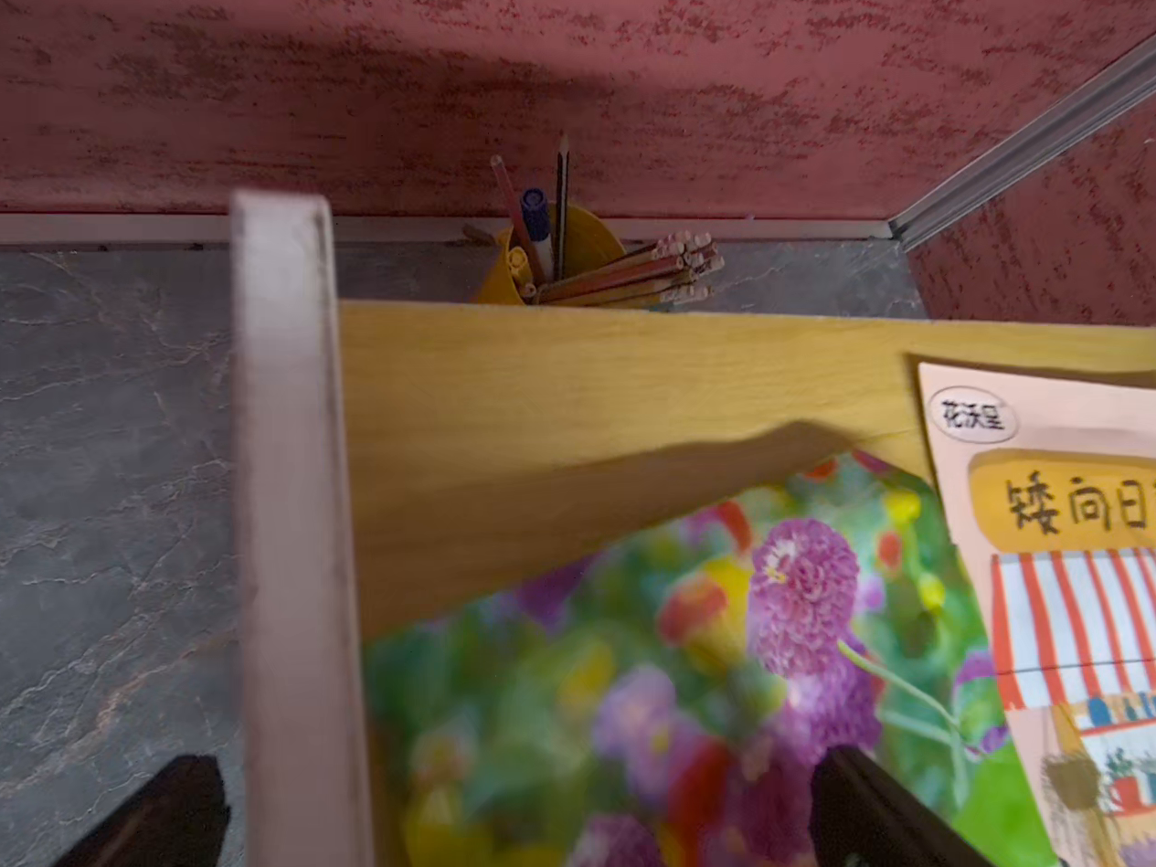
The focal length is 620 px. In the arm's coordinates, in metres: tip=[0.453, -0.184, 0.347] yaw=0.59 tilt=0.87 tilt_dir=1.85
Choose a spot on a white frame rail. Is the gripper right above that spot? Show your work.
White frame rail: at (290, 503)
Spot straight below the gripper: (338, 696)
Gap right in the picture ≈ -0.037 m
Gap up in the picture ≈ 0.032 m
Picture right, in the arm's axes = (cos(yaw), sin(yaw)) = (cos(0.59), sin(0.59)) = (0.831, 0.556)
Picture up, in the arm's axes = (-sin(yaw), cos(yaw)) = (-0.556, 0.831)
Move = gap right × picture right + gap up × picture up = -0.037 × (0.831, 0.556) + 0.032 × (-0.556, 0.831) = (-0.049, 0.006) m
Goal = tip + move = (0.453, -0.184) + (-0.049, 0.006) = (0.404, -0.178) m
Distance to move = √((-0.049)² + 0.006²) = 0.049 m
Lined up (within 0.02 m)? 0.049 ≥ 0.02, so no
